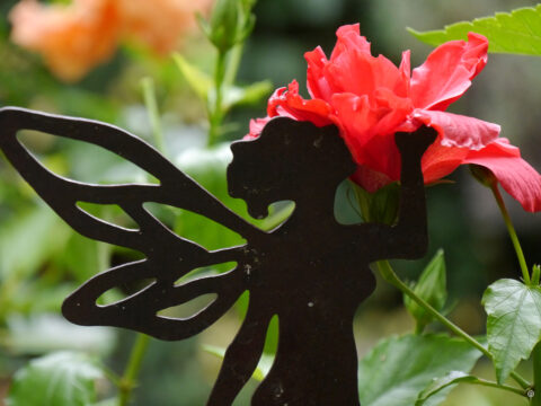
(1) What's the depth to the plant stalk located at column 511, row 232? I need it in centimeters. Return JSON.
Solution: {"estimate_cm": 45.2}
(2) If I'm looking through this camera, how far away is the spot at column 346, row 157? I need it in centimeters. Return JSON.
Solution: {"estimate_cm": 44.6}
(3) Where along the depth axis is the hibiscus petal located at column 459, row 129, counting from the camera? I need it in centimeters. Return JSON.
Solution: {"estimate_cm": 42.1}
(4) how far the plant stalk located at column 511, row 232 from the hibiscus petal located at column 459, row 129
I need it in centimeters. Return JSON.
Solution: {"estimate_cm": 5.9}
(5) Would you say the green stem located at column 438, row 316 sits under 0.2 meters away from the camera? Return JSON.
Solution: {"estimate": false}
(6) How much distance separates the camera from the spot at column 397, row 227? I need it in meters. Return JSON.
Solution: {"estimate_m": 0.452}
